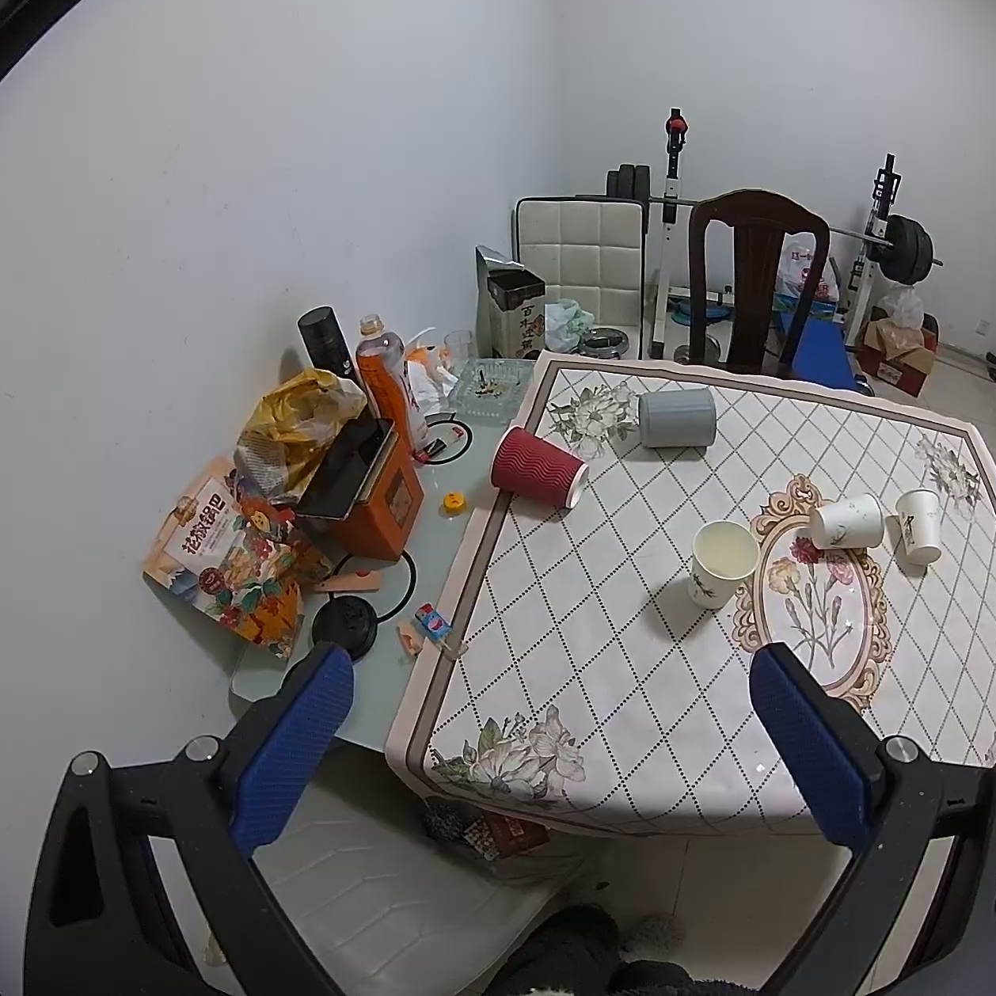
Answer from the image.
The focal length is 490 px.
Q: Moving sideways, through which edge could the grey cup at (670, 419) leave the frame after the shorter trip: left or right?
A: Right.
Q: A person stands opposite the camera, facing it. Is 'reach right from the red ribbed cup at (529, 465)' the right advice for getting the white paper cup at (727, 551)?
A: No.
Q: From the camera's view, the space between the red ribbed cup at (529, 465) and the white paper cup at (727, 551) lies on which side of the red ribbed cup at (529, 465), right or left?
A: Right.
